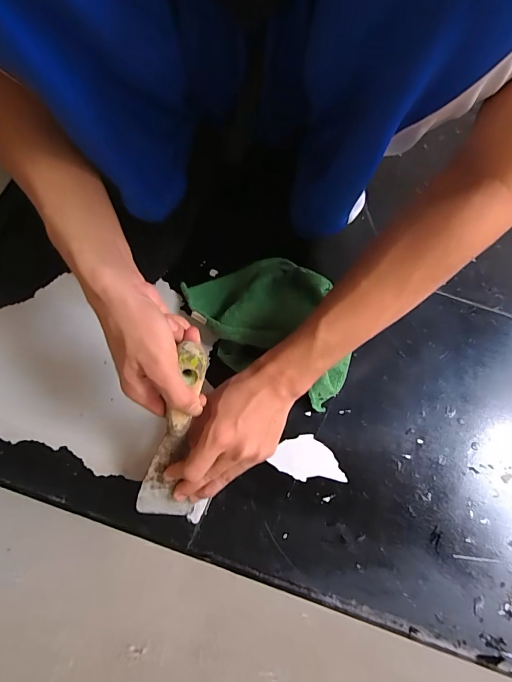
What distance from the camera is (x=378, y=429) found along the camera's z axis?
1.466ft

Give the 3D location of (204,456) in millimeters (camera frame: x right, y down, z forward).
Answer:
(-45, 103, 329)

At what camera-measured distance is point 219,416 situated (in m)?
0.339

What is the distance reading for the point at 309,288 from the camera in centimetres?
44.3

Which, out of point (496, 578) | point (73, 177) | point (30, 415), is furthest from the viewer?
point (30, 415)

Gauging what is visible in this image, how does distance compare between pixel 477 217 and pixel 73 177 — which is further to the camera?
pixel 73 177

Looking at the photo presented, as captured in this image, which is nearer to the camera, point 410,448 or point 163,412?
point 163,412

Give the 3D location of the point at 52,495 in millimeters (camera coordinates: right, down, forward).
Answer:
(-227, 173, 412)

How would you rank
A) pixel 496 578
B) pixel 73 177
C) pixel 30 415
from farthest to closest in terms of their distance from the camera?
1. pixel 30 415
2. pixel 496 578
3. pixel 73 177

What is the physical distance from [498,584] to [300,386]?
30.1 centimetres

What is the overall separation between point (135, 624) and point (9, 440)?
249 millimetres

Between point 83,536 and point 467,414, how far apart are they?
1.532ft

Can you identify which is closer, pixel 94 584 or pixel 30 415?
pixel 94 584

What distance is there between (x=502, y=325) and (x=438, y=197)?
0.282 metres

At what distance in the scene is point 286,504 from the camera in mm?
413

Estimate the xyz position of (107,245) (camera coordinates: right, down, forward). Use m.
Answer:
(-0.123, -0.079, 0.320)

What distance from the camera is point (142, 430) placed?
0.436 m

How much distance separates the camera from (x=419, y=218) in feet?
1.002

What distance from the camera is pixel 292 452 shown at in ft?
1.417

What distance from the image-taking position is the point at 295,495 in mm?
417

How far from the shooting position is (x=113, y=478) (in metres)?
0.420

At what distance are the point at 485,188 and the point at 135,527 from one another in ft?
1.448

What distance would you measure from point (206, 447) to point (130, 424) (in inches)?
5.92
